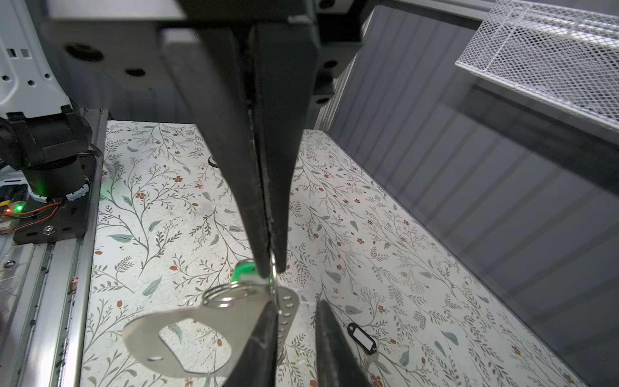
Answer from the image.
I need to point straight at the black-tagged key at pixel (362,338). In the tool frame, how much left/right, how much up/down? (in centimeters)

It's 10.2 cm right and 25.8 cm down in the gripper's frame.

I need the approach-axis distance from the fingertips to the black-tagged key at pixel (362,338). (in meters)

0.140 m from the fingertips.

